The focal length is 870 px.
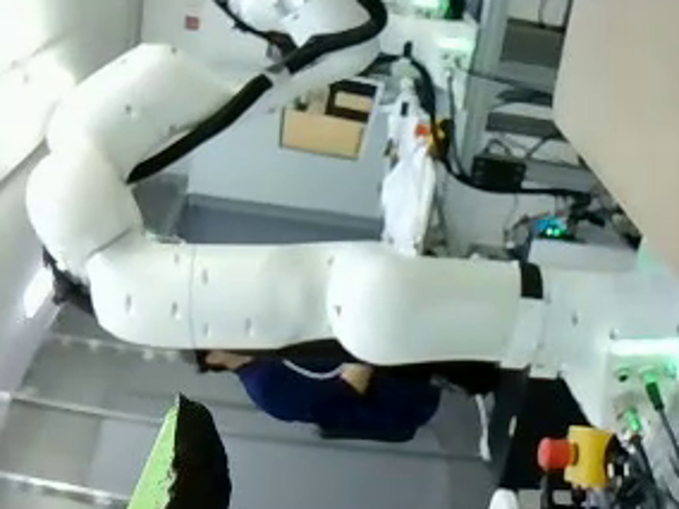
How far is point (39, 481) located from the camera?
11.957 feet

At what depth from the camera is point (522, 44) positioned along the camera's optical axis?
8.617 ft

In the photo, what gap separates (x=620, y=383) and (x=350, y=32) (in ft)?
1.593

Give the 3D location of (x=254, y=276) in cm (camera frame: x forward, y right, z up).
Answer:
(87.2, -8.5, -2.2)

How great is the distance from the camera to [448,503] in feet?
12.677

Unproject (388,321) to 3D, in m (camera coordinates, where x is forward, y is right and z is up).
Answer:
(0.838, 0.046, -0.065)

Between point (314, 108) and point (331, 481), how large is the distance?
1729mm

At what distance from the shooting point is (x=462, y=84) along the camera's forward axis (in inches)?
90.52

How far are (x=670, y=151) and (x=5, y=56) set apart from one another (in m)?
3.557

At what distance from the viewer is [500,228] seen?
8.699 feet

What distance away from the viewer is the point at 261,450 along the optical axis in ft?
13.406

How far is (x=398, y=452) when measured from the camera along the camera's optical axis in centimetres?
413.2

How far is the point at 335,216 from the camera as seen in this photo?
17.457 ft

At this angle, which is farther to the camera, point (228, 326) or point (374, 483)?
point (374, 483)

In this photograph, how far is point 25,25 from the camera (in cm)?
384.2

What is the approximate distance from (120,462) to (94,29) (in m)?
2.402

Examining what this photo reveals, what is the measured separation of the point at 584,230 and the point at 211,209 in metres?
3.188

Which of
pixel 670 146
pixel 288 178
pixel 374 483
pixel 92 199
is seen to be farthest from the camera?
pixel 288 178

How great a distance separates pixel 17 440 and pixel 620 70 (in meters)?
3.719

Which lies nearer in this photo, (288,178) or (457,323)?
(457,323)

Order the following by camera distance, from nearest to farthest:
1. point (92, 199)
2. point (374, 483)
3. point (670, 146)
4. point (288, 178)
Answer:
point (670, 146), point (92, 199), point (374, 483), point (288, 178)

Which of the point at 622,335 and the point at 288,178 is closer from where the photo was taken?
the point at 622,335

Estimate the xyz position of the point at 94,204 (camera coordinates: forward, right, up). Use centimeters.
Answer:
(86.2, -24.8, 4.7)
